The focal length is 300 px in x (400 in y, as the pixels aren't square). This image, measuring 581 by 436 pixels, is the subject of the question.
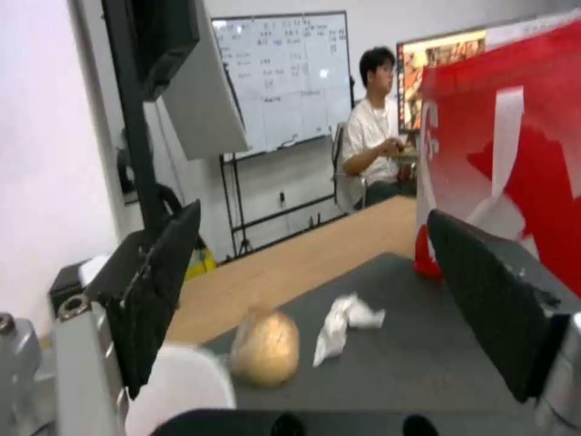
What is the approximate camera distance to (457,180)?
395 millimetres

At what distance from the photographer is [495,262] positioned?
86 mm

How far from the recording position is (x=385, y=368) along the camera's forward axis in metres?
0.380

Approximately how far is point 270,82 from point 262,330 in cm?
283.1

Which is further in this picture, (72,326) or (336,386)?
(336,386)

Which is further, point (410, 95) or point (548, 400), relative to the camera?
point (410, 95)

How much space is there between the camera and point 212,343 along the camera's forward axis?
49.8 centimetres

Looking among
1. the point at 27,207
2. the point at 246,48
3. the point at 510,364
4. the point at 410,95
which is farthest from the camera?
the point at 246,48

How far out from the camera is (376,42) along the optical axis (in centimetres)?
357.7

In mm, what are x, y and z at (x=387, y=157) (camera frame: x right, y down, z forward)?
(603, -276, 1840)

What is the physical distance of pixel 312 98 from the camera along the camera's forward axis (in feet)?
10.651

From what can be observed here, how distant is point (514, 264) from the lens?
84mm

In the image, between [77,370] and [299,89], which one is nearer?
[77,370]

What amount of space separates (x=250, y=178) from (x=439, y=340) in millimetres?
2753

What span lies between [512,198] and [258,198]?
285.1cm

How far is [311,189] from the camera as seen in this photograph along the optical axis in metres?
3.429

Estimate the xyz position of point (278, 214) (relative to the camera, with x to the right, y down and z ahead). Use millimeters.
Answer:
(-126, -18, 3173)

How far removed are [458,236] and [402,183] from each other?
1.963 metres

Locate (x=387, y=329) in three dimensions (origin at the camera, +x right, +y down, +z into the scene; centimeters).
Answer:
(14.7, 12.8, 44.4)

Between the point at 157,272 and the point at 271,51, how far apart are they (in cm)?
313.1

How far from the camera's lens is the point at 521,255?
0.088 metres

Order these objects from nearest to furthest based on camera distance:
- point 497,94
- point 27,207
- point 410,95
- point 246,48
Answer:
point 497,94 → point 27,207 → point 410,95 → point 246,48

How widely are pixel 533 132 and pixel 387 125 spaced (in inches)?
76.86
